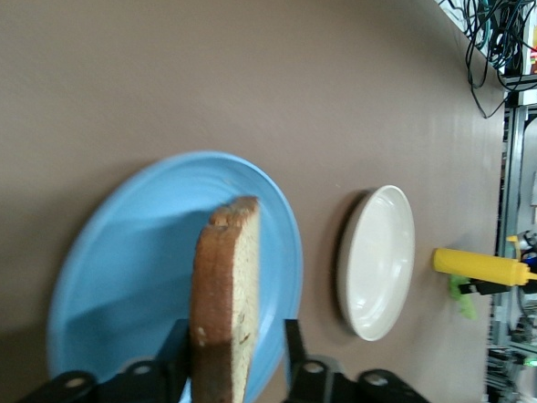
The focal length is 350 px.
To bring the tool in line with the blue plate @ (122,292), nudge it left.
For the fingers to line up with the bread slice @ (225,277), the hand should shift 0.3 centimetres left.
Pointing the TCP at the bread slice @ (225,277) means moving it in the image up.
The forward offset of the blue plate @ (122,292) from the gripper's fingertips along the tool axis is 4.5 centimetres.
